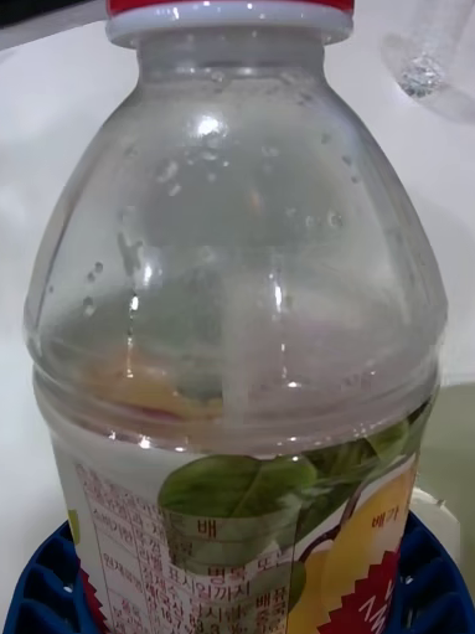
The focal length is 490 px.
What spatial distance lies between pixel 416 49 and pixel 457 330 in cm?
42.7

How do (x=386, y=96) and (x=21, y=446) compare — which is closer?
(x=21, y=446)

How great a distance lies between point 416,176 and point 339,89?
198mm

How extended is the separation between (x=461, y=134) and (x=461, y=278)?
0.256m

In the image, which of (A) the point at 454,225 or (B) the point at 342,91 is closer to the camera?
(A) the point at 454,225

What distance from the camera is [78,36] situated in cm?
81.8

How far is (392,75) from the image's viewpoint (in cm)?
78.5

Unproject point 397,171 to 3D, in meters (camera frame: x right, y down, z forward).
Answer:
(0.223, -0.202, 0.691)

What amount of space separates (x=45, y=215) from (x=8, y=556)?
412 mm

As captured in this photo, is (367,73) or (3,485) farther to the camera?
(367,73)

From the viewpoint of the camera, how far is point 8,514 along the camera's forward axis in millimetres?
459

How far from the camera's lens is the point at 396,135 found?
2.375 feet

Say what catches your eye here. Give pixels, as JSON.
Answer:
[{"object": "plastic bottle", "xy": [236, 356]}]

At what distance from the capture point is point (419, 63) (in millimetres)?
725

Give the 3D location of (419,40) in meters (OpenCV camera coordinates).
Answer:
(0.257, -0.390, 0.706)

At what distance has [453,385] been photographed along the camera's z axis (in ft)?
1.007

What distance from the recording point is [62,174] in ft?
2.225

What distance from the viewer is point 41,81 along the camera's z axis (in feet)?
2.517
